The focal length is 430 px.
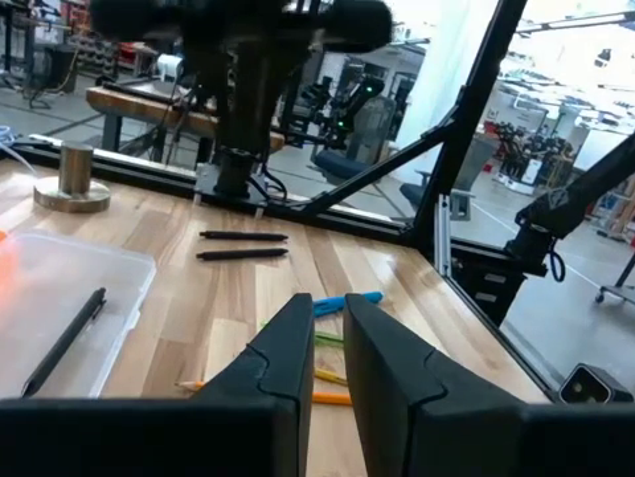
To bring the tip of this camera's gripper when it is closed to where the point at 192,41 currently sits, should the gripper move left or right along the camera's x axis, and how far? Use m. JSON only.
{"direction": "left", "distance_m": 0.083}

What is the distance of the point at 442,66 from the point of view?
449.8 cm

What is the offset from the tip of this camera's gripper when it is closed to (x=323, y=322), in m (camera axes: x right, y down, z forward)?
(0.002, 0.073, 0.365)

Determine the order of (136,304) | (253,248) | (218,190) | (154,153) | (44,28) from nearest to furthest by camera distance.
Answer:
(136,304)
(253,248)
(218,190)
(154,153)
(44,28)

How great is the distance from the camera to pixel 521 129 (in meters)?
4.847

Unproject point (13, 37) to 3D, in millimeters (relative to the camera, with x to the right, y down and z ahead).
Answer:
(-3330, -2200, 4490)

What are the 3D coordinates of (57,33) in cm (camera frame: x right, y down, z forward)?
(-283.1, -222.7, 448.9)

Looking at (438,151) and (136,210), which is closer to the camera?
(136,210)

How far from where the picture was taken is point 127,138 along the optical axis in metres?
1.935

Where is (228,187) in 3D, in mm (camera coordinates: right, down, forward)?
(-155, -88, 736)

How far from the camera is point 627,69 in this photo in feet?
14.416

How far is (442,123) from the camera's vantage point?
29.51 inches

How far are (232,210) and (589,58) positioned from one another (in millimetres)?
5097

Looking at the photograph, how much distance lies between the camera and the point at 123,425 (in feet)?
0.109

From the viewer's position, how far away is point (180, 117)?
163.2 centimetres

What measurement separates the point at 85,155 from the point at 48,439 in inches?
24.13

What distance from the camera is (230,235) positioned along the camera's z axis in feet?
2.016

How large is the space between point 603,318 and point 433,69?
2828 mm

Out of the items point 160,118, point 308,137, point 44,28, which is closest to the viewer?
point 160,118

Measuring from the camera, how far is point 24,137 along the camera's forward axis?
70.4 centimetres

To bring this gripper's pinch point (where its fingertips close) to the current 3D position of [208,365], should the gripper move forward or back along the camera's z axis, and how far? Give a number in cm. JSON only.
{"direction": "forward", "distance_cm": 24.8}

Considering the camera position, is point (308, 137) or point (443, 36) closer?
point (308, 137)

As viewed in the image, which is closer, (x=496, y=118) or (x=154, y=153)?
(x=154, y=153)

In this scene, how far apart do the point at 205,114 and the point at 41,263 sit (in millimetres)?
1418

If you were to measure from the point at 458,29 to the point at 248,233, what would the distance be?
14.909ft

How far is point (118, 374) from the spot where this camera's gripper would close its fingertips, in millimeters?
272

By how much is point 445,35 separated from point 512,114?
3.883 ft
